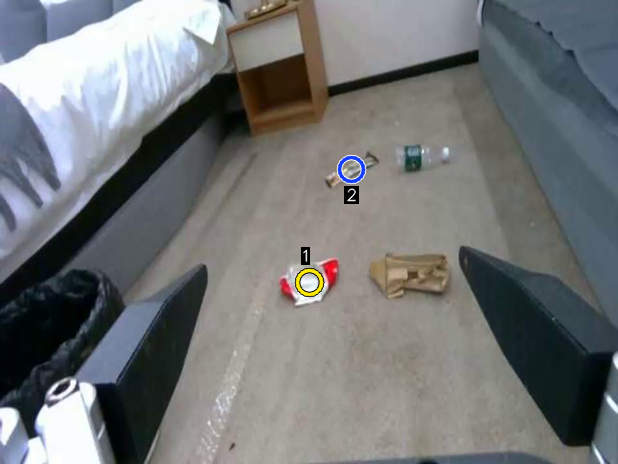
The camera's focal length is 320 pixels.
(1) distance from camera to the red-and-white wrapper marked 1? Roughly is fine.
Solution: Around 0.80 m.
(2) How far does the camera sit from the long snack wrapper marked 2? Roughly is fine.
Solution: The camera is 1.20 m from the long snack wrapper marked 2.
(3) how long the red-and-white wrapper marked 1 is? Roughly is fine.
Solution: Approximately 0.15 m.
